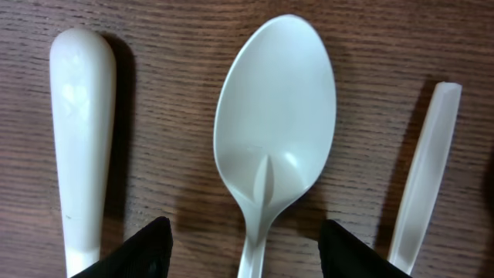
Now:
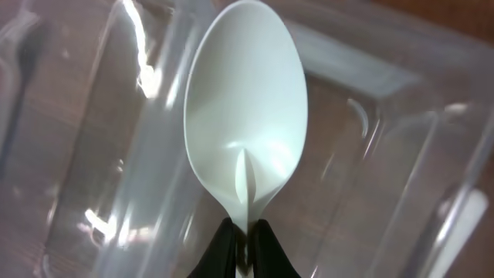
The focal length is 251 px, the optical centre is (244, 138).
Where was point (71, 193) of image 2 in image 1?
out of view
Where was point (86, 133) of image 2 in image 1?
out of view
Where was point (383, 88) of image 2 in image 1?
out of view
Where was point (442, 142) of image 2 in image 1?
out of view
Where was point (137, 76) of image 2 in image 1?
out of view
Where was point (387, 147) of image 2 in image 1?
out of view
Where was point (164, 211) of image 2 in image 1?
out of view
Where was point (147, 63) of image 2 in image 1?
out of view
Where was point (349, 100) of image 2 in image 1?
out of view
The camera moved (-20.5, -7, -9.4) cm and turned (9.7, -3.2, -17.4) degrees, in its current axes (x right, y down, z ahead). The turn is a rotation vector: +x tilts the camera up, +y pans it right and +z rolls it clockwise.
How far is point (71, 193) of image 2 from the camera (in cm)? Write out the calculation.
In image 1: out of view, so can't triangulate
Estimated depth ≈ 23.7 cm
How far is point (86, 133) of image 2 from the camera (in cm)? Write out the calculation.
In image 1: out of view, so can't triangulate
Estimated depth ≈ 23.2 cm
